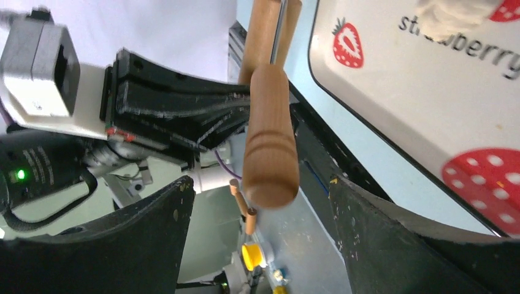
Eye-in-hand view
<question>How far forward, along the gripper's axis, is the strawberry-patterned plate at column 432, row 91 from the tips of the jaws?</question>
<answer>10.2 centimeters.</answer>
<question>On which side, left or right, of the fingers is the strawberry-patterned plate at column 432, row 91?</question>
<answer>Right.</answer>
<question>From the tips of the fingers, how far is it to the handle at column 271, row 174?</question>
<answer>2.7 centimeters.</answer>
